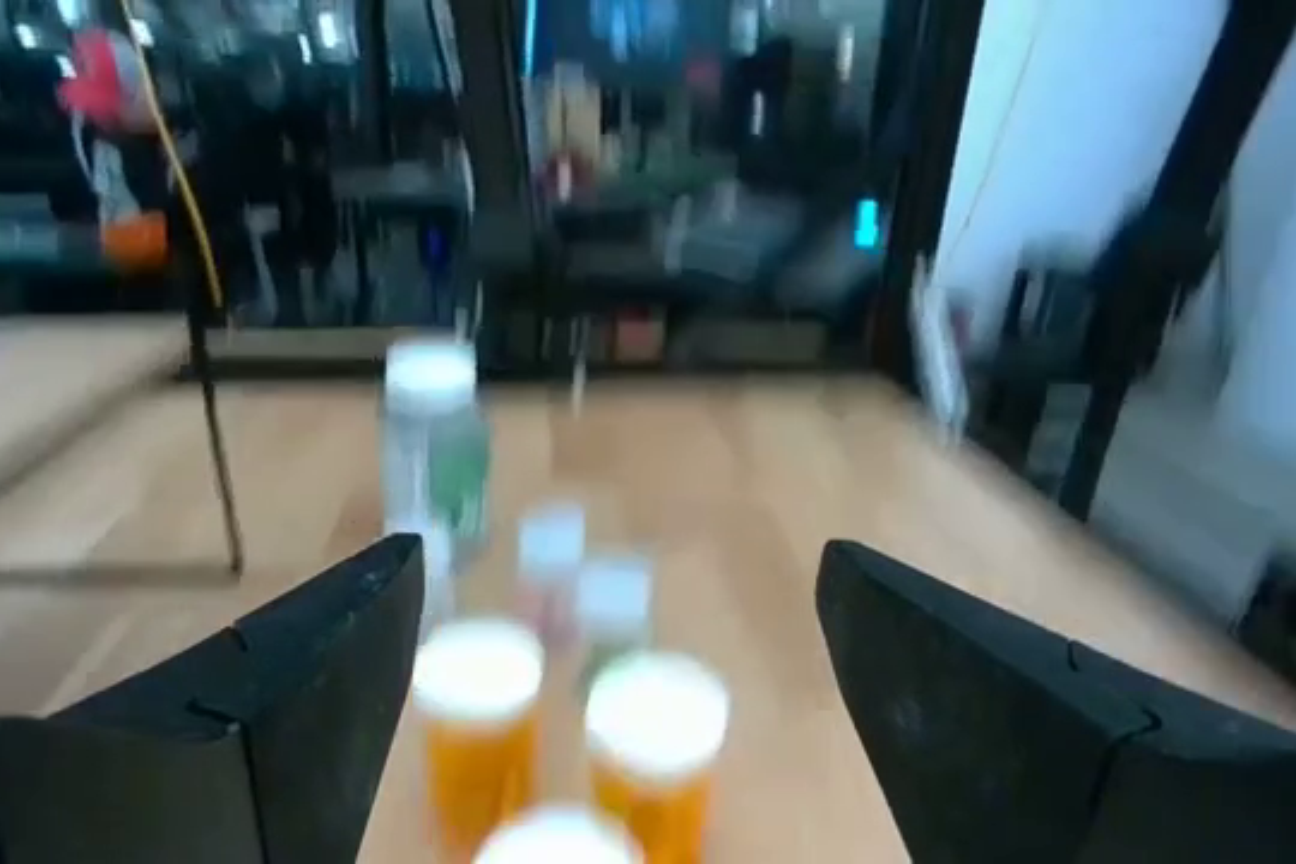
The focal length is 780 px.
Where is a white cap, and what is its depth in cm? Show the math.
Location: (656, 711)
Opposite edges: (586, 718), (728, 718)
Size in the image = 728 − 586 = 142 px
Physical size ≈ 4.4 cm
Distance = focal length × physical size ÷ size in the image = 780 × 4.4 ÷ 142 = 24.2 cm
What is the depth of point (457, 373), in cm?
39.6
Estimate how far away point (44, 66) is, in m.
1.914
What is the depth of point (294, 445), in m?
0.586
